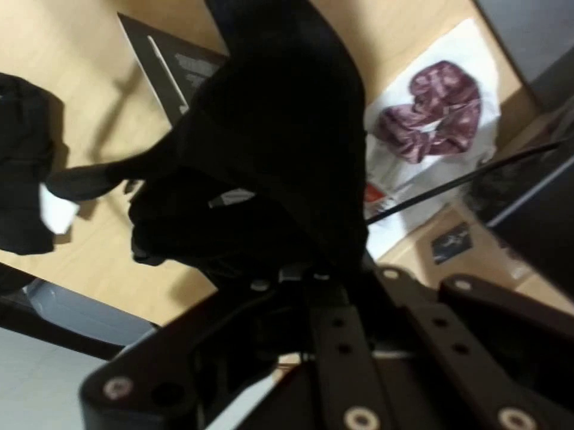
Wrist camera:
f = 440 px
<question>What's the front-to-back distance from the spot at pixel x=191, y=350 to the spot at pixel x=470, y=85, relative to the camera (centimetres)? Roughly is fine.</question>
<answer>34 centimeters</answer>
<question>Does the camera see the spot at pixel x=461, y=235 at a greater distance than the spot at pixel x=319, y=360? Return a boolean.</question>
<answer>True</answer>
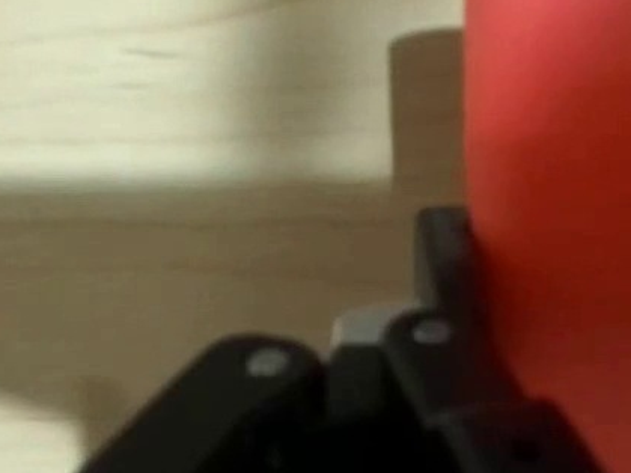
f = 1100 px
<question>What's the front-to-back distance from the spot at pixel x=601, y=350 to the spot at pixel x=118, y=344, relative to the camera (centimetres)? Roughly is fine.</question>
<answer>8 centimeters</answer>
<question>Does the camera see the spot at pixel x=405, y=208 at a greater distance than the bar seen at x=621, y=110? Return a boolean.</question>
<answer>True</answer>
